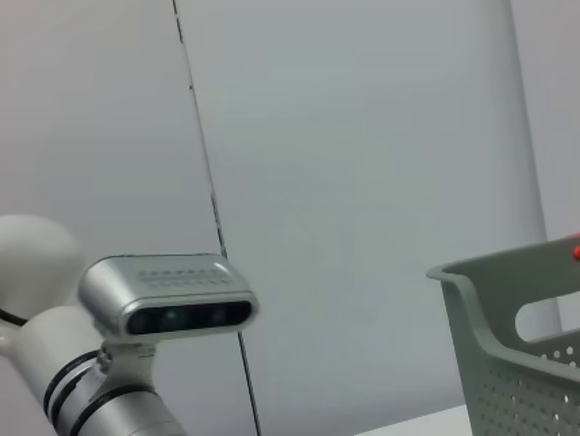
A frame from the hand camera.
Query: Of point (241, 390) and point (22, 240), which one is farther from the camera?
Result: The farther one is point (241, 390).
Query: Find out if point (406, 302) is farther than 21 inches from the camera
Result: yep
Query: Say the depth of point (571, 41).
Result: Roughly 32 inches from the viewpoint.
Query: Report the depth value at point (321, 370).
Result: About 35 inches from the camera.
